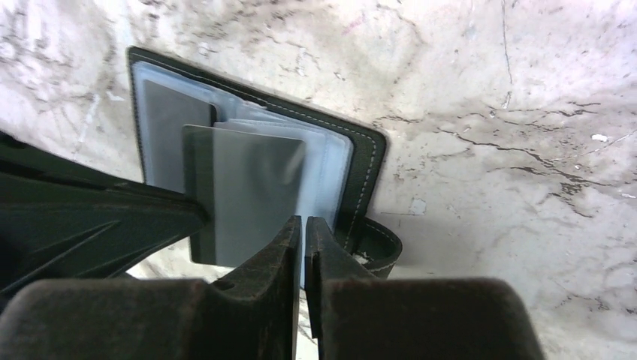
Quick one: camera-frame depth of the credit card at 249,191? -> 0.158 m
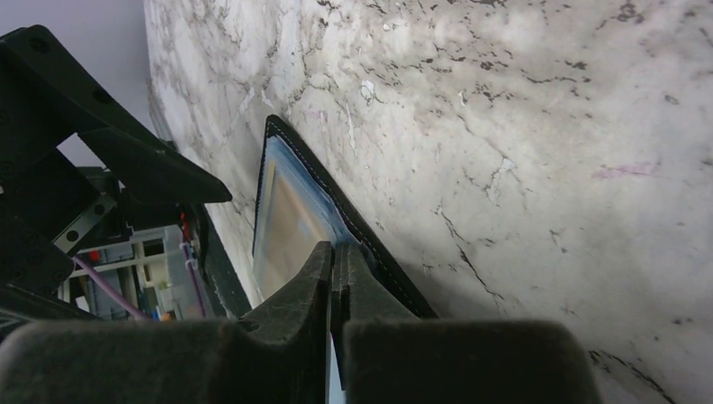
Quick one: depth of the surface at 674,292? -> 0.066 m
